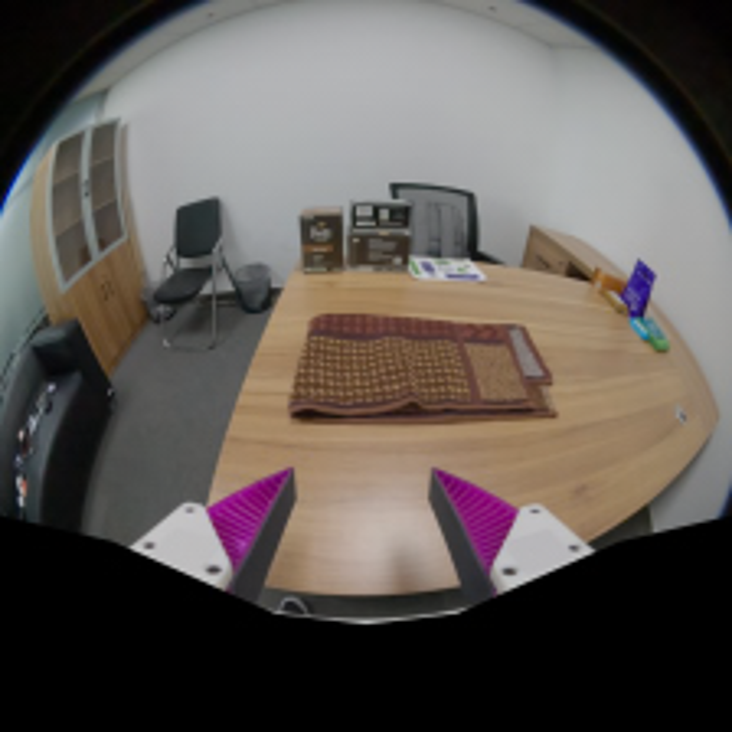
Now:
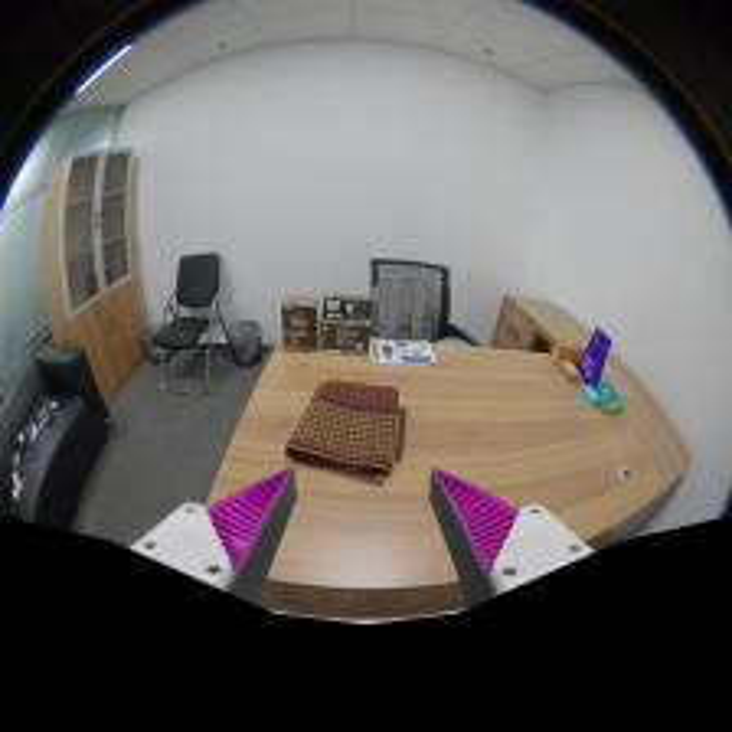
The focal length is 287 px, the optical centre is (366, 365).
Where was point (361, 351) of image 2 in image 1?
[399, 266]
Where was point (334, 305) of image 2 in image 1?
[366, 211]
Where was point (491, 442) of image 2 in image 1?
[568, 369]
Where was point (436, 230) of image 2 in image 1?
[453, 159]
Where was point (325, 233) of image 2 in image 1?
[334, 165]
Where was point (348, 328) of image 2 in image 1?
[382, 238]
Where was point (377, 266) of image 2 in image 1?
[397, 190]
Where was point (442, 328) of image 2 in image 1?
[473, 255]
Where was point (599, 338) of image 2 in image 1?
[642, 270]
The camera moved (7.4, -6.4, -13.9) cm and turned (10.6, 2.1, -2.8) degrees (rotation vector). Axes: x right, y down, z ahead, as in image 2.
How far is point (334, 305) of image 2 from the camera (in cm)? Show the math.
Match in image 1: (366, 211)
Lens distortion: too large to triangulate
Depth ~ 74.4 cm
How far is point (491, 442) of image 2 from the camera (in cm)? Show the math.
Match in image 1: (568, 369)
Lens distortion: too large to triangulate
Depth ~ 56.3 cm
